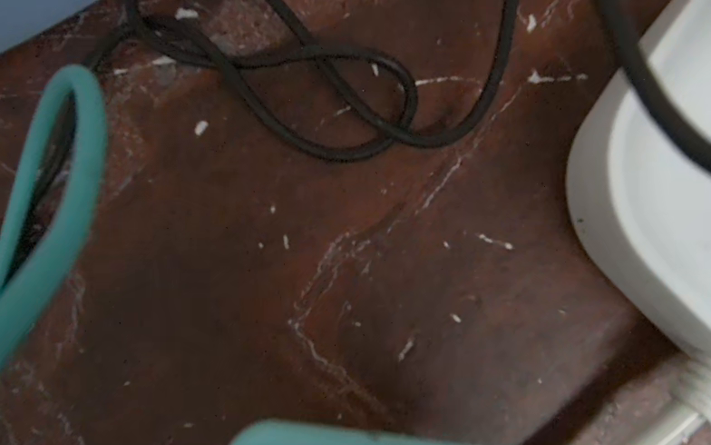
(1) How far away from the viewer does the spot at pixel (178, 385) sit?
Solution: Close to 13.9 cm.
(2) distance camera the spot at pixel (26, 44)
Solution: Somewhere near 14.5 cm.
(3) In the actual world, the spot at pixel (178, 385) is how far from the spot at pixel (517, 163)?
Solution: I get 8.9 cm.
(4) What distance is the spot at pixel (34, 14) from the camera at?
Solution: Depth: 13.5 cm.
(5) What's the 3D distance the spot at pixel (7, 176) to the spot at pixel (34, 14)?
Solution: Close to 3.5 cm.
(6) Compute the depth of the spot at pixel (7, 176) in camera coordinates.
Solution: 14.4 cm.
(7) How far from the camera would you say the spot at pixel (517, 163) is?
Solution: The depth is 13.9 cm.
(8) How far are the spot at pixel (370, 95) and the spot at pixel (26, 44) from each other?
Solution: Just about 8.2 cm.
